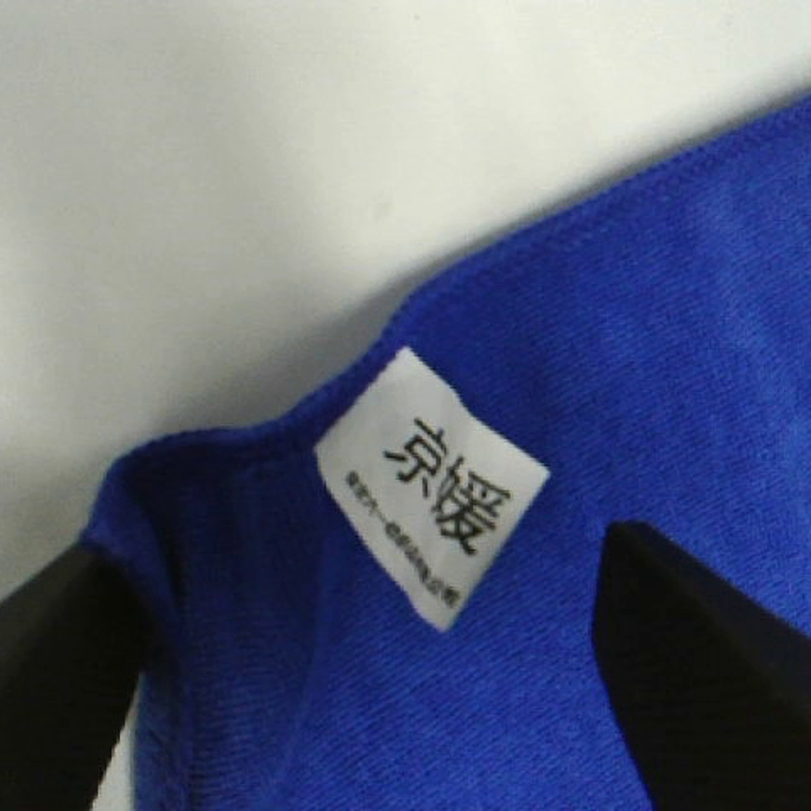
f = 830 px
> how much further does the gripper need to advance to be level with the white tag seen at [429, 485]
1.2 cm
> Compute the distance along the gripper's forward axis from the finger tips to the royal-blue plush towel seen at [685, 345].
3.1 cm
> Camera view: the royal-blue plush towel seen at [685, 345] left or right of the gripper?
right
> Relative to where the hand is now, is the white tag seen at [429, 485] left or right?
right
